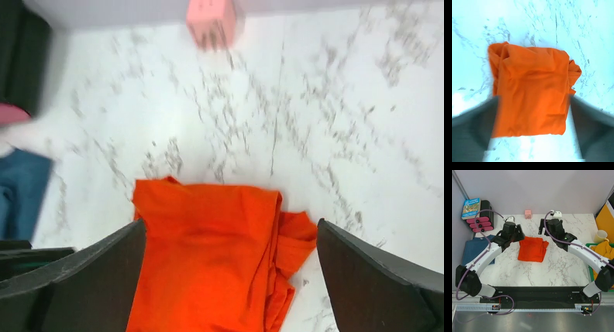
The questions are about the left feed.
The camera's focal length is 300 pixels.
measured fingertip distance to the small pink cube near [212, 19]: 0.388m.
